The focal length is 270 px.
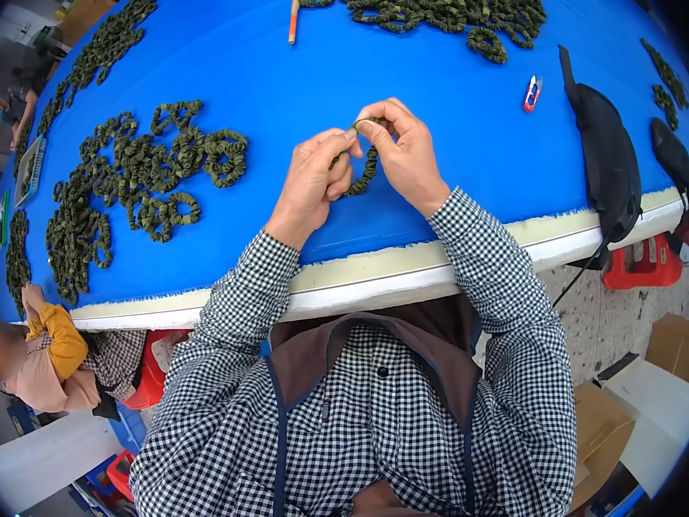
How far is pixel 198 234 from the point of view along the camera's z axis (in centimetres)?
38.1

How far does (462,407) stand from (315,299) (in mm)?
225

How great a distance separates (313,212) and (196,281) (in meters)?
0.257

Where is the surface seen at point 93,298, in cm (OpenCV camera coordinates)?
(-61.1, 10.3, 42.2)

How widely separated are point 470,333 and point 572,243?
0.257m

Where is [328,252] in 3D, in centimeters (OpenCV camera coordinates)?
(-2.1, -0.7, 34.1)

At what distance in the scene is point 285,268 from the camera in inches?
11.58

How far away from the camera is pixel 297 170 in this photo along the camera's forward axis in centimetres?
24.7

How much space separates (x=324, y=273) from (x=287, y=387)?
164 millimetres

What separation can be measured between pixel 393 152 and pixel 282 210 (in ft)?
0.405

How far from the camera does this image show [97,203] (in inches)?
15.48

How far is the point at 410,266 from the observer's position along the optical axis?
331 mm

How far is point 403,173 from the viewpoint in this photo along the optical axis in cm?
24.0

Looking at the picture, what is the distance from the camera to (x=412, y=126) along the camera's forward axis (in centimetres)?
22.9

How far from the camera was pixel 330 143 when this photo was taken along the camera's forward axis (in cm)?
23.7

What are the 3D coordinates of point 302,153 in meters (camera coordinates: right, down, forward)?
(-0.043, -0.110, 0.259)

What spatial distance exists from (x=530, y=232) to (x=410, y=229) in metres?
0.179

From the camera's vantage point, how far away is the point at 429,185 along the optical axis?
244mm
